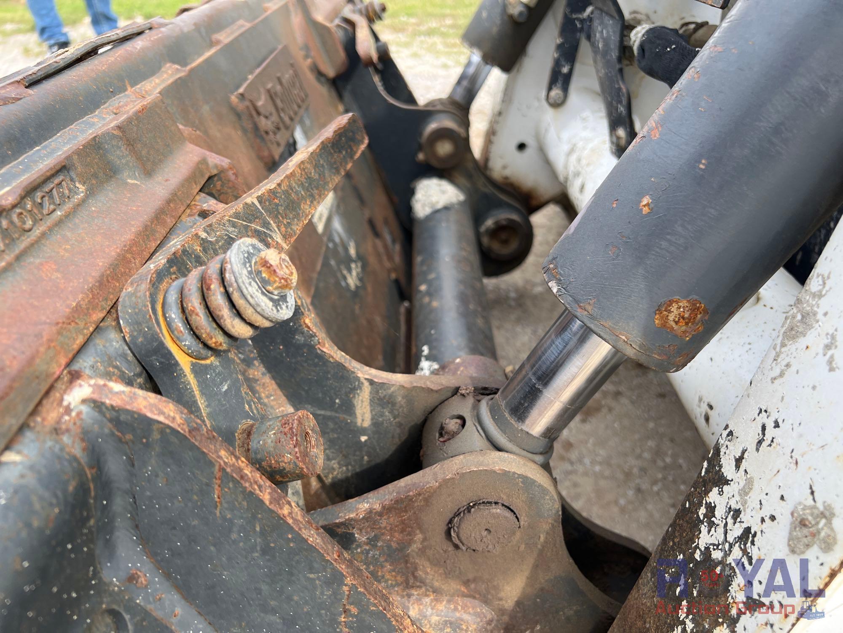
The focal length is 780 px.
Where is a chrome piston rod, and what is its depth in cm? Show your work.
Location: (557, 378)
Opposite edges: (516, 425), (596, 334)
Size in the image = √((596 − 516)² + (425 − 334)²) = 121 px
Real size ≈ 6.4 cm
Depth = focal length × real size ÷ size in the image = 780 × 6.4 ÷ 121 = 41.3 cm
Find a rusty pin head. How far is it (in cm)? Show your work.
Location: (282, 446)
Opposite edges: (237, 441), (323, 452)
Size in the image = √((323 − 237)² + (452 − 441)²) = 87 px
Real size ≈ 3.8 cm
Depth = focal length × real size ÷ size in the image = 780 × 3.8 ÷ 87 = 34.1 cm
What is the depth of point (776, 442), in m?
0.33
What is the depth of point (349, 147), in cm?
44.2
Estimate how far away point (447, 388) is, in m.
0.48
